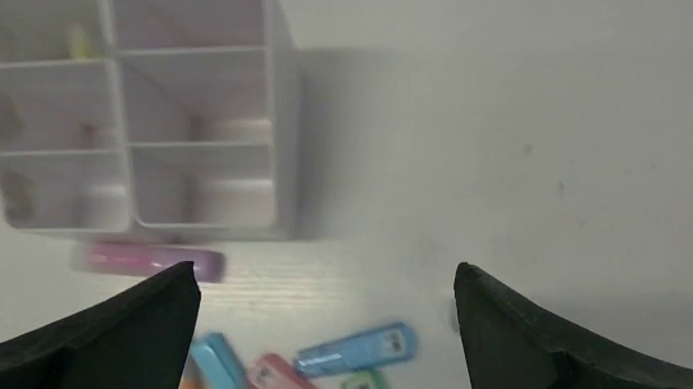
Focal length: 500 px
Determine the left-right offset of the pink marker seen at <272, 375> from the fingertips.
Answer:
Left by 1.8 in
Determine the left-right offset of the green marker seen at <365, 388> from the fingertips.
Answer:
Right by 0.8 in
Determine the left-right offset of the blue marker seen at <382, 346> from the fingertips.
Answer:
Right by 1.2 in
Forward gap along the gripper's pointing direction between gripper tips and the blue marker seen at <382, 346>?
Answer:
2.7 in
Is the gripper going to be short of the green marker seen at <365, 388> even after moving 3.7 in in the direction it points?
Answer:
No
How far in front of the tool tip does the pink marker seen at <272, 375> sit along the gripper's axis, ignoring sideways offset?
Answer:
2.2 in
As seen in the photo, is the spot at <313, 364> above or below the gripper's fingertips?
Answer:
Below
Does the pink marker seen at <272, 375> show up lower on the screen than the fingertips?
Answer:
Yes
